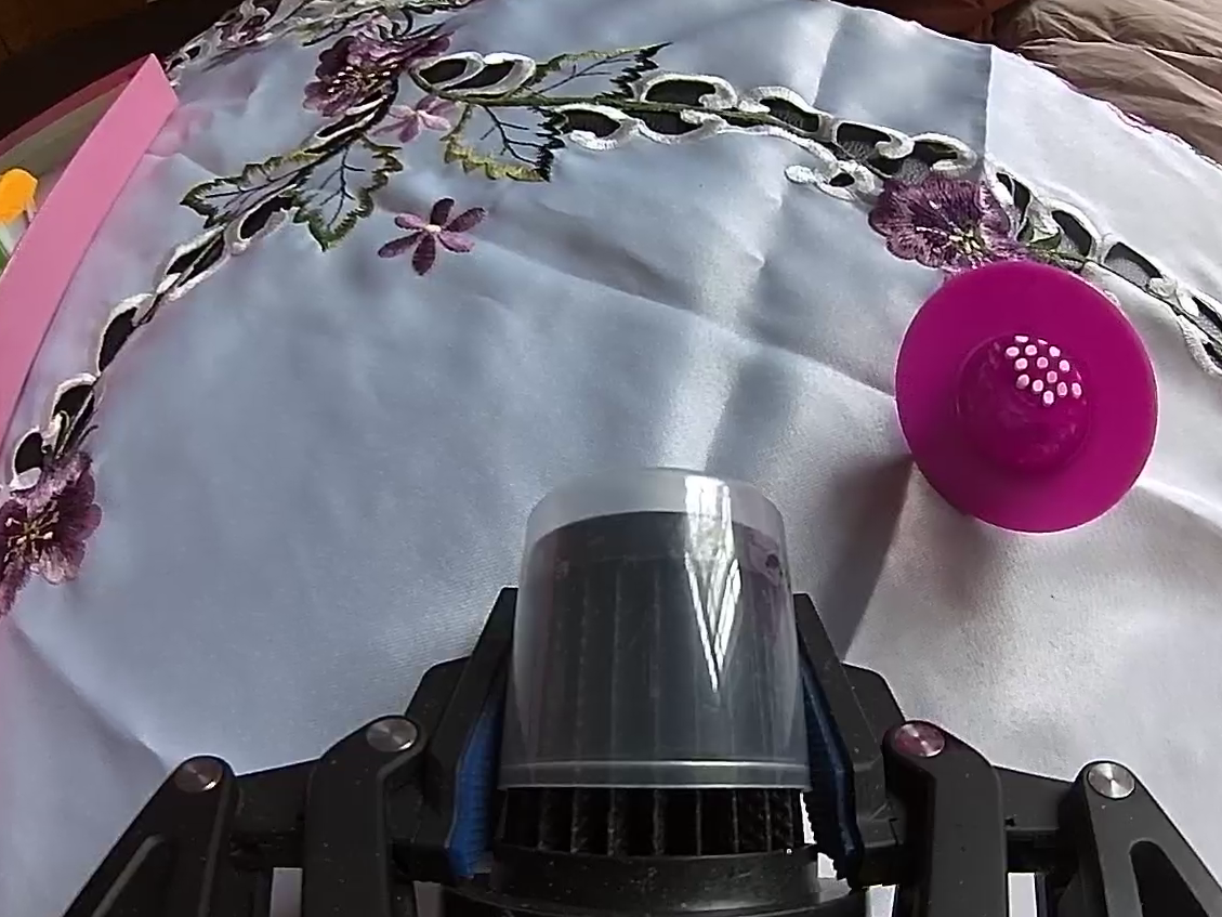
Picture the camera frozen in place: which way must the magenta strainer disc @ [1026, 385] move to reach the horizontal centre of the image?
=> left
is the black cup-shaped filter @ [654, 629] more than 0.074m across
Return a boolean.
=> False
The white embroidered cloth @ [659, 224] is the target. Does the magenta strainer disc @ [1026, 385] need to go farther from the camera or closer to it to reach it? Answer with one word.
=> farther
